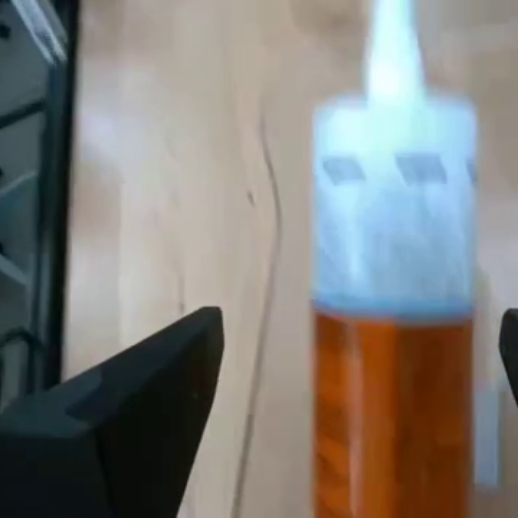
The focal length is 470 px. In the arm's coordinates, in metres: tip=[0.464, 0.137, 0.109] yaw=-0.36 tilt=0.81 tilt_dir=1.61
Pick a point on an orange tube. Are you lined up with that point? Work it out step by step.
Orange tube: at (393, 346)
Where the gripper would land if lowered straight down: (371, 341)
Gap right in the image ≈ 0.004 m
Gap up in the image ≈ -0.001 m
Image right, in the arm's axes = (cos(yaw), sin(yaw)) = (cos(-0.36), sin(-0.36)) = (0.936, -0.352)
Image up, in the arm's axes = (-sin(yaw), cos(yaw)) = (0.352, 0.936)
Move = gap right · image right + gap up · image up = 0.004 · (0.936, -0.352) + (-0.001) · (0.352, 0.936) = (0.003, -0.002) m
Goal = tip + move = (0.464, 0.137) + (0.003, -0.002) = (0.467, 0.135) m
Distance to move = √(0.003² + (-0.002)²) = 0.004 m
Lined up (within 0.02 m)? 0.004 < 0.02, so yes
